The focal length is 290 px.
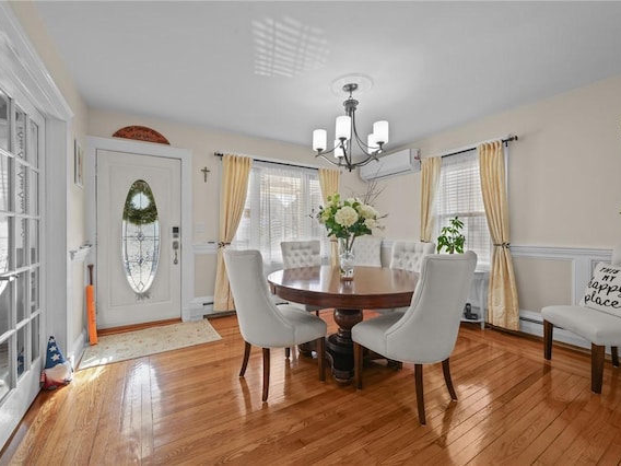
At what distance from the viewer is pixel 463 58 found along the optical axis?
7.32ft

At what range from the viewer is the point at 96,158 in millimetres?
3151

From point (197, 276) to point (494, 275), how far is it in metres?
3.51

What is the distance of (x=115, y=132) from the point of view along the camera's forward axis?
3245mm

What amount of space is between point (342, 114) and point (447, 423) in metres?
2.89

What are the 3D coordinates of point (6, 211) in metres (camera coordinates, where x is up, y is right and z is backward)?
(0.12, -1.69, -1.62)

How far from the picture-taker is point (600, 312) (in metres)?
2.23

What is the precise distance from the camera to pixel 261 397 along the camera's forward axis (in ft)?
6.35

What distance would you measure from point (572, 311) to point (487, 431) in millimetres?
1367

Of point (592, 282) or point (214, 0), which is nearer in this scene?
point (214, 0)

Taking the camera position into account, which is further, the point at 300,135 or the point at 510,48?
the point at 300,135

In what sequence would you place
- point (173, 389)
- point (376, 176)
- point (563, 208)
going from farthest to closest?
point (376, 176), point (563, 208), point (173, 389)

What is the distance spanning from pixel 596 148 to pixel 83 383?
4.63m

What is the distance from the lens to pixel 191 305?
3.62 meters

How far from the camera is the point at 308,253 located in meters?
3.53

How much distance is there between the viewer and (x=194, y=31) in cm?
193

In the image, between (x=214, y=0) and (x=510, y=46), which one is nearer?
(x=214, y=0)

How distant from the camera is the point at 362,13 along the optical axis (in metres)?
1.76

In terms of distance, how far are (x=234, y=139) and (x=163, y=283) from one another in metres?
2.05

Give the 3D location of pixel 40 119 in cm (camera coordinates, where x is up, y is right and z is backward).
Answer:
(80, -191, -207)

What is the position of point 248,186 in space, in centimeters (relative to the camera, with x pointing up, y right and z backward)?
(64, -85, -404)

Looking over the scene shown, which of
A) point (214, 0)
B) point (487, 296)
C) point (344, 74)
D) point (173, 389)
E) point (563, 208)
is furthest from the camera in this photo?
point (487, 296)

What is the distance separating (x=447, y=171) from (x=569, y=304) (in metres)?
1.95
